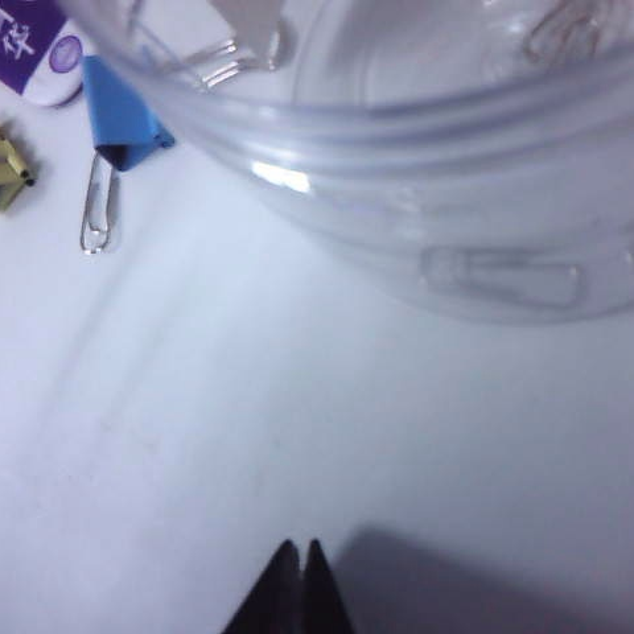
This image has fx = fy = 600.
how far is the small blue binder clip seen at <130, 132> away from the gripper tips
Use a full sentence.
The distance from the fingertips to the small blue binder clip seen at <130, 132> is 98 mm.

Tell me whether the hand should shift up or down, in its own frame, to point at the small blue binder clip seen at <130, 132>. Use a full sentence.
To aim directly at the small blue binder clip seen at <130, 132>, the end effector must shift, in its own frame, up.

